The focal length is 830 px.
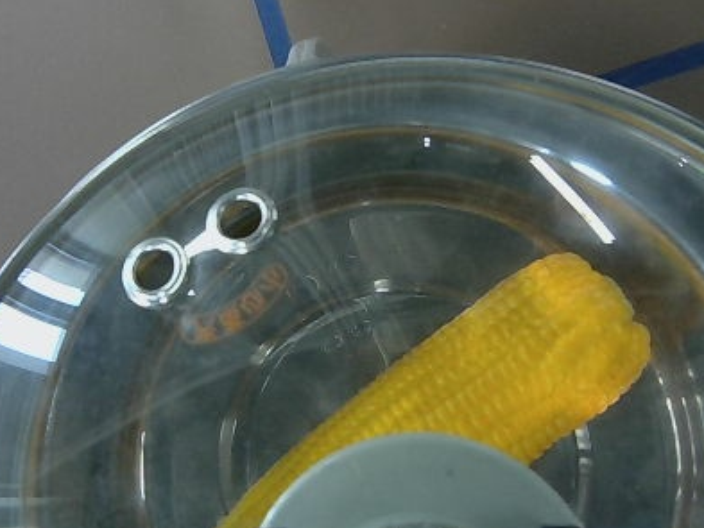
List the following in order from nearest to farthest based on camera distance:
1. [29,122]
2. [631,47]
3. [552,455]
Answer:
1. [552,455]
2. [631,47]
3. [29,122]

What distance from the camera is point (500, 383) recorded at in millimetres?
243

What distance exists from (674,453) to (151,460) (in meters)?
0.162

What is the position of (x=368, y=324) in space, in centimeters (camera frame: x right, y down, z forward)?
(0.6, 2.1, 28.8)

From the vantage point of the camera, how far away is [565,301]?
0.245 meters

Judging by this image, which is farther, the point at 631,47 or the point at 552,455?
the point at 631,47

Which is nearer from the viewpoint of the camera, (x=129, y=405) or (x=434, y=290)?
(x=129, y=405)

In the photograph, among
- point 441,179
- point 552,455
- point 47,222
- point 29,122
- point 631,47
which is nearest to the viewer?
point 47,222

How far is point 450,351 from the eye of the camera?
0.831ft

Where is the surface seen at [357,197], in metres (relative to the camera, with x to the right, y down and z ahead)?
(0.002, -0.020, 0.250)

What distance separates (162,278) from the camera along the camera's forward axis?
0.238m

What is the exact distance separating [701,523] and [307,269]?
14.1cm

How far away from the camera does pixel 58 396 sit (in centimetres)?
23.4

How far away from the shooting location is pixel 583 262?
24.8cm

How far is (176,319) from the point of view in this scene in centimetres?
25.4

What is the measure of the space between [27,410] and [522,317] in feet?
0.469

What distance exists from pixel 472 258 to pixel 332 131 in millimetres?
68

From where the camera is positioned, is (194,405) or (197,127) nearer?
(197,127)

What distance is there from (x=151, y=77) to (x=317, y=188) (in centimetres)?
15.4

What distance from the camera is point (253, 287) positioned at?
26.4 cm

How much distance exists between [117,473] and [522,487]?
0.470 feet

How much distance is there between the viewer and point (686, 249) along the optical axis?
0.219 metres

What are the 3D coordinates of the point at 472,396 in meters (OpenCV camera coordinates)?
(0.035, 0.039, 0.244)
